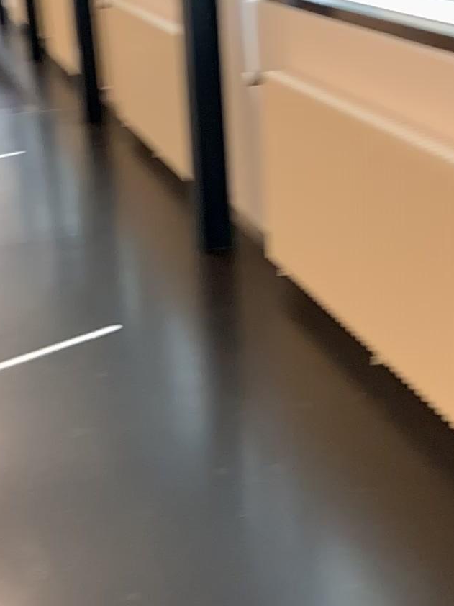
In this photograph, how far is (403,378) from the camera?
12.2 feet

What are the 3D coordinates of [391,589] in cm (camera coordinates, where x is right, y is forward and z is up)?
(38, 263, -66)

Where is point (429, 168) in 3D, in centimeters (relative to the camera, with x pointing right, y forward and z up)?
(59, 332, 39)

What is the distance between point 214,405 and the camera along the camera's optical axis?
3586 mm

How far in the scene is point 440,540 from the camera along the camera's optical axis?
280cm

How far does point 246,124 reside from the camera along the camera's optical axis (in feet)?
16.4

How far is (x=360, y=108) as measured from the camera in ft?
12.5

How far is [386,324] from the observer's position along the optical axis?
383 cm

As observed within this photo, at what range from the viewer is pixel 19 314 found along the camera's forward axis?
4.43 meters

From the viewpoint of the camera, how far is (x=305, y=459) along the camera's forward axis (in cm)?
322

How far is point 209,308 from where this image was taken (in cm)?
440

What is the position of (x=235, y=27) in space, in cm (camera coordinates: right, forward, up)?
(4, 489, 117)
